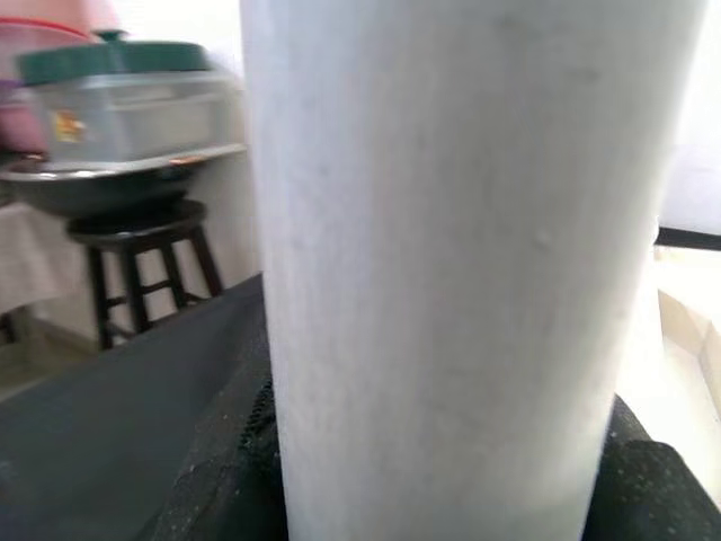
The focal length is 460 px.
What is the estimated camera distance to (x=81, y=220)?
0.909m

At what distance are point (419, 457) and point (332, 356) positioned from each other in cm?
1.7

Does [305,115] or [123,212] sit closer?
[305,115]

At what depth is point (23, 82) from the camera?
33.85 inches

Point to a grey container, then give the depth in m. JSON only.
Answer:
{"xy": [135, 106], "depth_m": 0.822}

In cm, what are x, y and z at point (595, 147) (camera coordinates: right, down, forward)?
(2.3, -1.2, 4.5)

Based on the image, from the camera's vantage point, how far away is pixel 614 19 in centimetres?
4.1

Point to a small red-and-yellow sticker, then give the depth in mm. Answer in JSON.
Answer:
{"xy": [64, 126], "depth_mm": 870}

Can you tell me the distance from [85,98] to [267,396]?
947 millimetres

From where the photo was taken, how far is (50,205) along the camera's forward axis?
2.854 feet

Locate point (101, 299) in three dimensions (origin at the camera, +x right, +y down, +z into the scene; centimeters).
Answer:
(-56.3, 6.8, 100.6)

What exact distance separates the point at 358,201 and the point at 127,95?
91.4 centimetres

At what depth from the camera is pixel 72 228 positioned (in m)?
0.907

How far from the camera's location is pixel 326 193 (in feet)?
0.162

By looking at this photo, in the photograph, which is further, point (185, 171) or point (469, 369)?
point (185, 171)

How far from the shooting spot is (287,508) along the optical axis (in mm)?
63

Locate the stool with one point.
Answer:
(140, 264)

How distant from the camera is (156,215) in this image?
3.049 ft

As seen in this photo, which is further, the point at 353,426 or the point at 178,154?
the point at 178,154

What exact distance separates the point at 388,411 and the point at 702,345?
377 millimetres
